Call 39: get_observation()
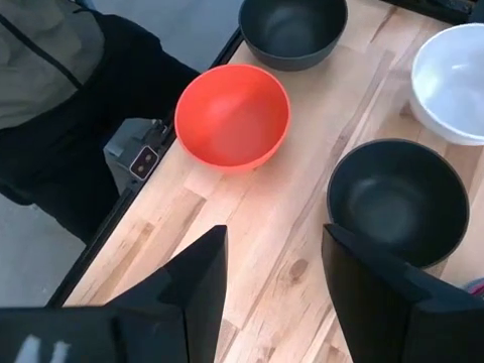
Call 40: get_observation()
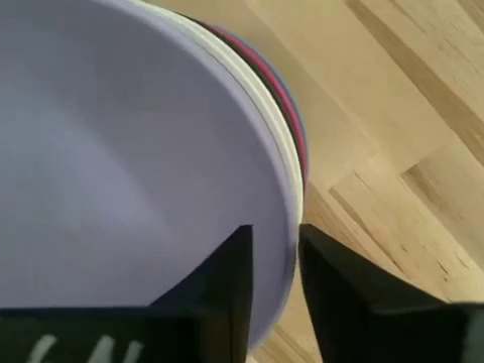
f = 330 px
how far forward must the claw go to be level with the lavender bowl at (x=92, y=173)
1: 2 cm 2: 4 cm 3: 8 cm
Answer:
2: 4 cm
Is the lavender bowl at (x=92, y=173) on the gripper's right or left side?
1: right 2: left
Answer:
2: left
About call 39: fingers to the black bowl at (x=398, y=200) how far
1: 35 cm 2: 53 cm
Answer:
1: 35 cm
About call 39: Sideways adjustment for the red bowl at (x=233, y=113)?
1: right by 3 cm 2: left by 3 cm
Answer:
2: left by 3 cm
